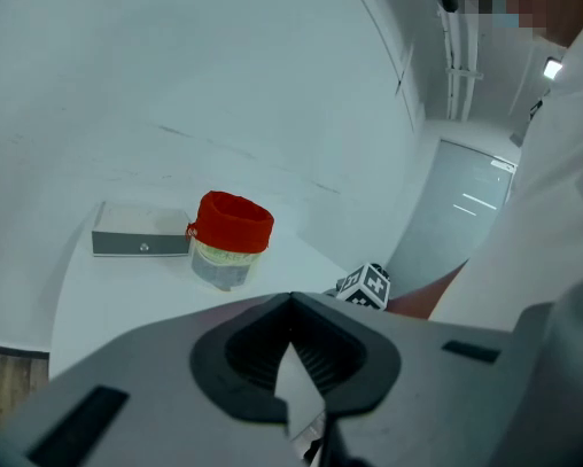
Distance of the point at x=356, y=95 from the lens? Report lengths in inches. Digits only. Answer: 28.8
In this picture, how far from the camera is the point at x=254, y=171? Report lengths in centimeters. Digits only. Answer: 59.8
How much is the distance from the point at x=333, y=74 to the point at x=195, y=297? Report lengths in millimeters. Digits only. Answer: 968
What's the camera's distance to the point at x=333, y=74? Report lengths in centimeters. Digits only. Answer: 57.4
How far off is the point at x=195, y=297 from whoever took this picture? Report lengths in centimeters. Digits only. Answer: 33.6
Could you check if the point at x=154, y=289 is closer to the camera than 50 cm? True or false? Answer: True
